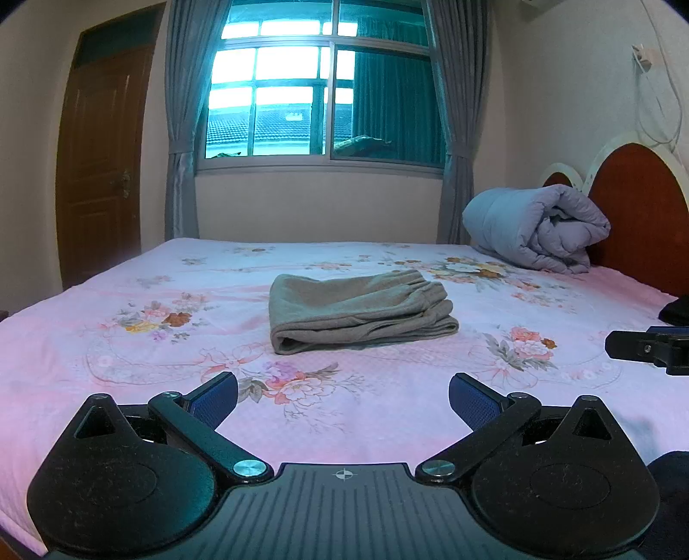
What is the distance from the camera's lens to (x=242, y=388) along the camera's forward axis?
330 mm

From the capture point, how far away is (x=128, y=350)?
39.4 centimetres

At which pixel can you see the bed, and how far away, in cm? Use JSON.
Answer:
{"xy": [129, 371], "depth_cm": 34.1}

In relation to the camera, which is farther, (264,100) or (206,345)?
(264,100)

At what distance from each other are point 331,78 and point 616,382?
7.100 ft

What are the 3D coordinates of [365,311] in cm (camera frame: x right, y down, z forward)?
(2.8, 1.8, 46.0)

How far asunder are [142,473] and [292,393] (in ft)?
0.94

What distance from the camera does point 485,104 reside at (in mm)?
1784

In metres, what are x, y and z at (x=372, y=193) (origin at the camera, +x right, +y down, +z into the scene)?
(0.163, -0.650, 1.910)

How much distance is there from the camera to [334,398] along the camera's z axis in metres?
0.33

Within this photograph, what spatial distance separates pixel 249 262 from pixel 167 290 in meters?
0.35

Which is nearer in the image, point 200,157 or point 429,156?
point 200,157

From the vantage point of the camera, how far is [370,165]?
1.88 m

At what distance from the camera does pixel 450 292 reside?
72.8 cm

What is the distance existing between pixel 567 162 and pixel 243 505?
6.221ft

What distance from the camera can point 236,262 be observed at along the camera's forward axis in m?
0.99

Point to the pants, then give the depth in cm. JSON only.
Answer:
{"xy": [360, 312], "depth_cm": 45.5}

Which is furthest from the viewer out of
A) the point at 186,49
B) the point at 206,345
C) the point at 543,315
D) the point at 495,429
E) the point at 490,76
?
the point at 490,76

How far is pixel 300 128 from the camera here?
1867 millimetres
